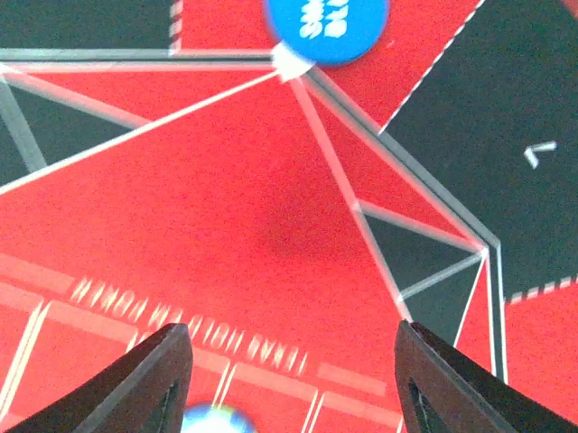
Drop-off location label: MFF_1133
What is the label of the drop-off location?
MFF_1133

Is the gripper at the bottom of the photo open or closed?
The gripper is open.

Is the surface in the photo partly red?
Yes, much of the surface is red.

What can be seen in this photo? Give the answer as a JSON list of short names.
["red and black patterned surface", "white lines", "blue disc with white markings", "partly visible blue and white round shape", "two dark gripper fingers"]

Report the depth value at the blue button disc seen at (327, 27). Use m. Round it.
0.14 metres.

